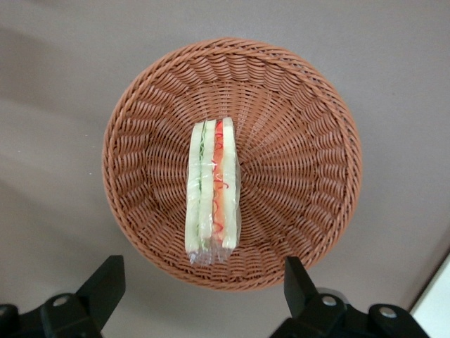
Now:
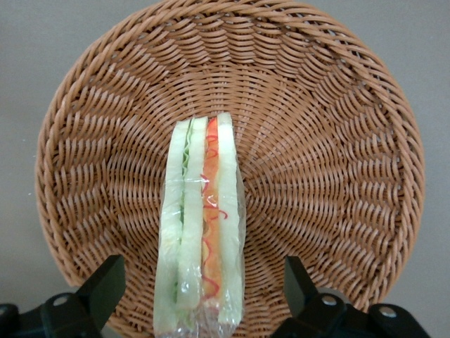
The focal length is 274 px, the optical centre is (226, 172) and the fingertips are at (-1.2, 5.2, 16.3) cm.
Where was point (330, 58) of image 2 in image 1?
[298, 81]
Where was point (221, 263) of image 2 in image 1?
[224, 214]
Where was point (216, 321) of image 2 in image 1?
[221, 246]
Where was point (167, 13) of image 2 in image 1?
[189, 55]
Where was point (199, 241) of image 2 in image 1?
[211, 201]
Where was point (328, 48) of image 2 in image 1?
[295, 75]
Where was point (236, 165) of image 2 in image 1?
[235, 154]
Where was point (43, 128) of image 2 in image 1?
[107, 129]
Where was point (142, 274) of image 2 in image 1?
[171, 229]
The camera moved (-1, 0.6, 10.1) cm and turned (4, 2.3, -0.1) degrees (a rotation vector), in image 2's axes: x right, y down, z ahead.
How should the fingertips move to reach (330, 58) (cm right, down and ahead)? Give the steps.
Same point in image 1: (298, 81)
Lens distortion: small
With the camera's turn undone = (298, 81) rotated by (-4, -2.3, 0.1) degrees = (285, 103)
Disparity in x = 285 - 330 = -45 px
Pixels from centre = 285 - 226 = 59 px
Depth = (focal length * move right - pixels from centre * move ahead) / disparity = (274 * (-1) - 59 * 10.1) / (-45) = (-274 - 595.9) / (-45) = -869.9 / (-45) = 19.3 cm
Right of the camera = (x - centre x) * depth / focal length = (330 - 226) * 19.3 / 274 = 7.3 cm
Down from the camera = (y - centre y) * depth / focal length = (58 - 172) * 19.3 / 274 = -8.0 cm
From the fingertips = (right, down, depth) - fingertips = (7.3, -8.0, 19.3) - (-1.2, 5.2, 16.3) = (8.5, -13.2, 3.0) cm
Would closing now pinch that exact spot? no
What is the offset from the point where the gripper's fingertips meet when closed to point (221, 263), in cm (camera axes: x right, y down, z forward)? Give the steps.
Same point in image 1: (224, 214)
Lens distortion: small
With the camera's turn undone = (224, 214) rotated by (-4, -2.3, 0.1) degrees = (213, 234)
Disparity in y = 234 - 263 = -29 px
Pixels from centre = 234 - 172 = 62 px
Depth = (focal length * move down - pixels from centre * move ahead) / disparity = (274 * 0.6 - 62 * 10.1) / (-29) = (164.4 - 626.2) / (-29) = -461.8 / (-29) = 15.9 cm
Right of the camera = (x - centre x) * depth / focal length = (221 - 226) * 15.9 / 274 = -0.3 cm
Down from the camera = (y - centre y) * depth / focal length = (263 - 172) * 15.9 / 274 = 5.3 cm
From the fingertips = (right, down, depth) - fingertips = (-0.3, 5.3, 15.9) - (-1.2, 5.2, 16.3) = (0.9, 0.1, -0.4) cm
Would closing now pinch that exact spot? yes
